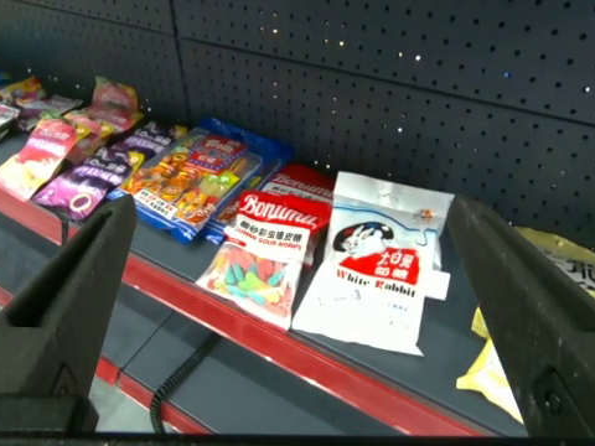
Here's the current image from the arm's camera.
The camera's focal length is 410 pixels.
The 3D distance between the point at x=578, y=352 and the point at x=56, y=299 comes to 10 cm.
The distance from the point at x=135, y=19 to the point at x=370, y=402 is 66 cm.
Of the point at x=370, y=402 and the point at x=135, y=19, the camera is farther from the point at x=135, y=19.
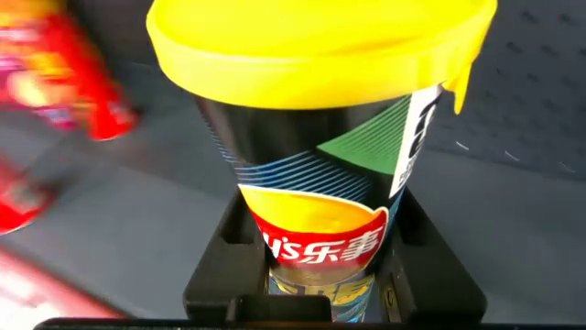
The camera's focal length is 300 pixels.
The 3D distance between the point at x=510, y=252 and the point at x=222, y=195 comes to 29 cm.
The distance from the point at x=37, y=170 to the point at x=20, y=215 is 9 cm.
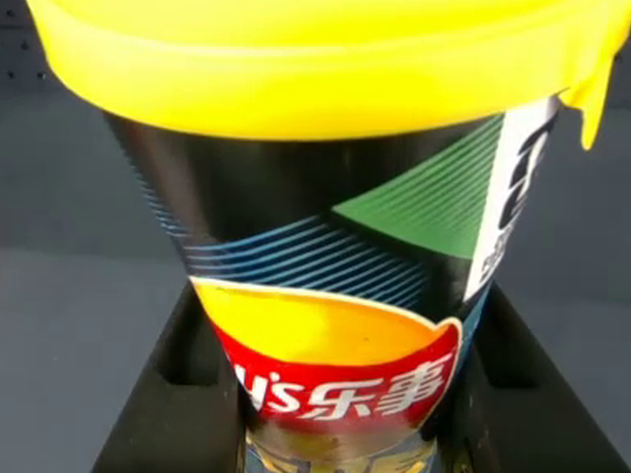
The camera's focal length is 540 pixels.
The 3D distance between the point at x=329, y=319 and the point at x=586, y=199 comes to 30 cm.
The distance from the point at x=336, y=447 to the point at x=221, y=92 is 6 cm.
